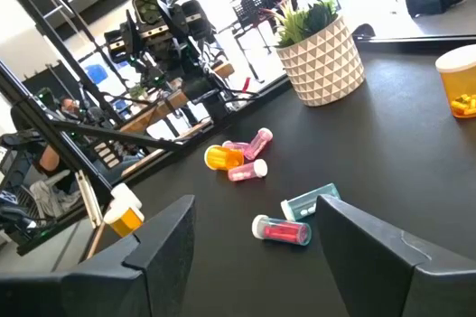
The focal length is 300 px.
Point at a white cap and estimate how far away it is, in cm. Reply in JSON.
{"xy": [470, 55], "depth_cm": 30.3}
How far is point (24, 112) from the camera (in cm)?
65.4
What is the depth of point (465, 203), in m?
0.248
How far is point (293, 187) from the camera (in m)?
0.397
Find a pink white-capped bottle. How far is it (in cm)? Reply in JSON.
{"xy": [264, 136], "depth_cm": 54.1}
